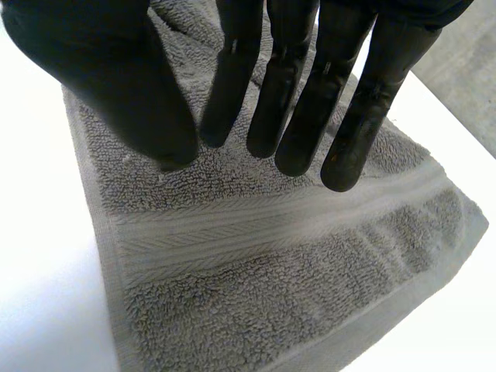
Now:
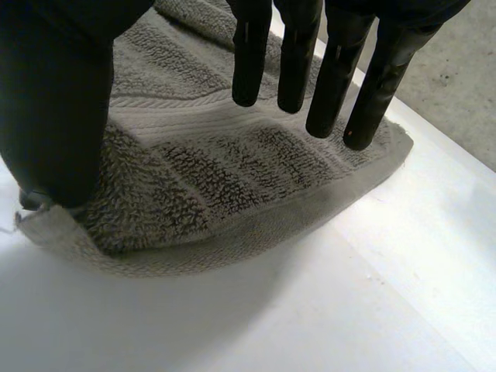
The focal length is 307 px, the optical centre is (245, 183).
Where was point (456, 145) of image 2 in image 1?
out of view
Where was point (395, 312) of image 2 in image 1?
out of view
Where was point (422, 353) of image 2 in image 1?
out of view
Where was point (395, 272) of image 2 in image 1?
out of view
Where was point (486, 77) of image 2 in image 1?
out of view
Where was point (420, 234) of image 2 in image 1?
[472, 350]
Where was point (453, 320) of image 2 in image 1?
out of view
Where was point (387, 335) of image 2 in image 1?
out of view
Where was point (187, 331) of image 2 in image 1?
out of view
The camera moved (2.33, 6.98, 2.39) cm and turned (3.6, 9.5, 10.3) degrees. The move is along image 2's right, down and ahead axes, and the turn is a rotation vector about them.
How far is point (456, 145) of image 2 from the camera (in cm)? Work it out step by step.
In image 1: out of view, so can't triangulate
Estimated depth ≈ 55.0 cm
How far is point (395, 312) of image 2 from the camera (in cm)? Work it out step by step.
In image 1: out of view, so can't triangulate
Estimated depth ≈ 13.9 cm
